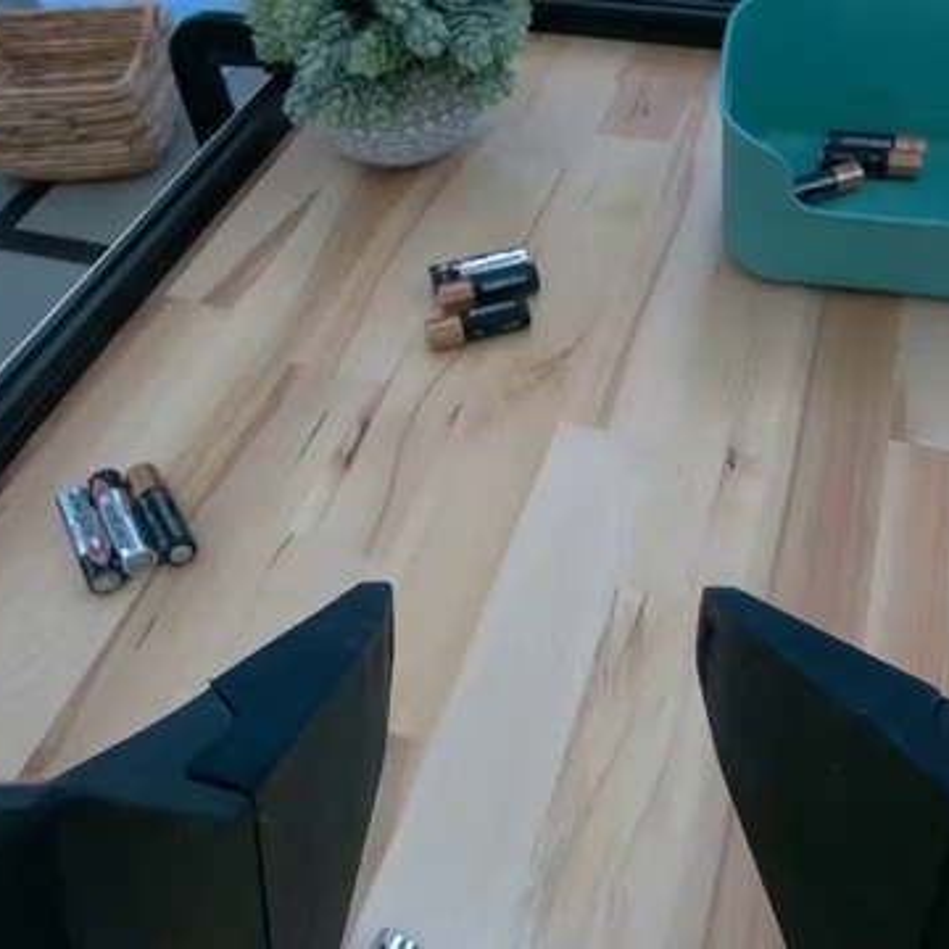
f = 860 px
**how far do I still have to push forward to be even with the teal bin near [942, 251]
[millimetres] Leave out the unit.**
275

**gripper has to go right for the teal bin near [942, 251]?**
yes

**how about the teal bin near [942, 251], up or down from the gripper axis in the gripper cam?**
up

